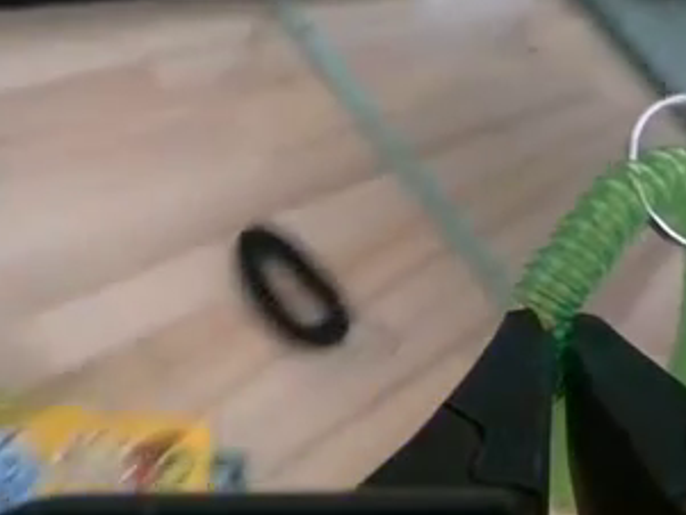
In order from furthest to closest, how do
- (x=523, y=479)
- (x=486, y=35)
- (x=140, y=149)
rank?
(x=486, y=35), (x=140, y=149), (x=523, y=479)

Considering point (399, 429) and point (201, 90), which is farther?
point (201, 90)

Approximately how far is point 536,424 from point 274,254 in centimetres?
26.0

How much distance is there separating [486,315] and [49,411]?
20.0 cm

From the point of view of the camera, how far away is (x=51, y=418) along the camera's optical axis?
234mm

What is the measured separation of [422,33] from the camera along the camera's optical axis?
1.544 feet

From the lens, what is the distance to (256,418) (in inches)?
11.22

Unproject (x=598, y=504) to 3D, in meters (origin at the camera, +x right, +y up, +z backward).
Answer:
(0.028, -0.027, -0.077)

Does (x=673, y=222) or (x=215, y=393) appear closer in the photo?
(x=673, y=222)

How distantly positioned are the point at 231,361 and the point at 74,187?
0.090 m

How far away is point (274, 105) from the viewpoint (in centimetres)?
37.7

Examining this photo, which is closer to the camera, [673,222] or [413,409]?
[673,222]

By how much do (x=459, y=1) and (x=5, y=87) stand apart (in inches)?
12.26

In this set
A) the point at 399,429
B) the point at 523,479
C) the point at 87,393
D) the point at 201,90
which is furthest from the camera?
the point at 201,90

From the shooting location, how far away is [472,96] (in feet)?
1.501

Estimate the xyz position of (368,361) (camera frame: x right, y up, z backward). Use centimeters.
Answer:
(1.2, -4.4, -31.8)

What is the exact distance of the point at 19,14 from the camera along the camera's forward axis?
1.117ft

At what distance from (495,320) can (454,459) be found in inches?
12.03

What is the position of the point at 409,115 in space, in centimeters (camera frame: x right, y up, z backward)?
(3.8, 8.1, -41.9)

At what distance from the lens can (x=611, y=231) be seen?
0.351 feet

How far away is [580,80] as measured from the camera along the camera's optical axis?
0.533m

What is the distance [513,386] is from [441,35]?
43.4cm

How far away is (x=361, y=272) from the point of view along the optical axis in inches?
13.50
